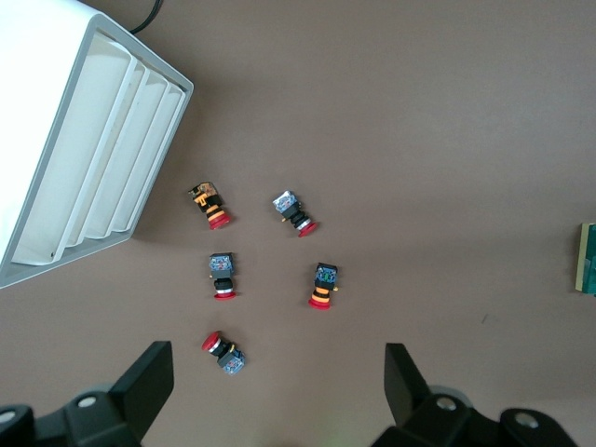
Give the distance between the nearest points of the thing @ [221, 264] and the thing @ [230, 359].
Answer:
7 cm
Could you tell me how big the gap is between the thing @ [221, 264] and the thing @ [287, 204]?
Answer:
11 cm
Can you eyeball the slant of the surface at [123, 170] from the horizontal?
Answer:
89°
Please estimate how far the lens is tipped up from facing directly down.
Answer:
8°
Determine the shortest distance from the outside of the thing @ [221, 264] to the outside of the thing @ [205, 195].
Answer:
4 cm
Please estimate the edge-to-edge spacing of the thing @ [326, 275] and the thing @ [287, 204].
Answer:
6 cm
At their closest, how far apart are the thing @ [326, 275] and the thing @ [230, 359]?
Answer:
16 cm
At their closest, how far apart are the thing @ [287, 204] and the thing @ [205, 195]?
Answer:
8 cm
